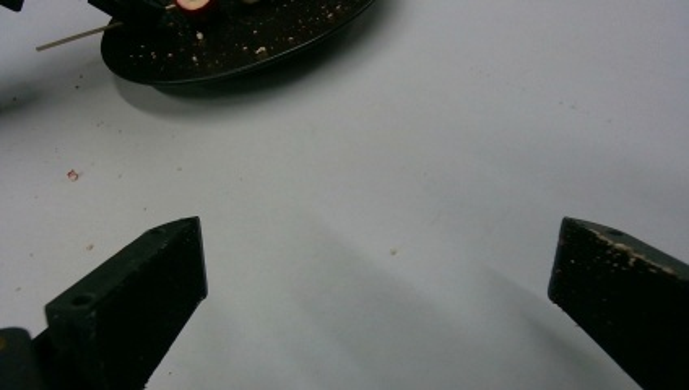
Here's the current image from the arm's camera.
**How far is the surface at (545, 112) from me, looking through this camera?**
Depth: 15.5 cm.

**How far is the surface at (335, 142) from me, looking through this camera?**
Depth: 17.0 cm.

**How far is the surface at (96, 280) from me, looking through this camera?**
Depth: 6.2 cm.

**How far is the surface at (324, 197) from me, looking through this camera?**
Depth: 15.2 cm.

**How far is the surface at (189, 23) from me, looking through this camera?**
Depth: 25.3 cm.

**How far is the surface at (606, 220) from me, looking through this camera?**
Depth: 12.2 cm.

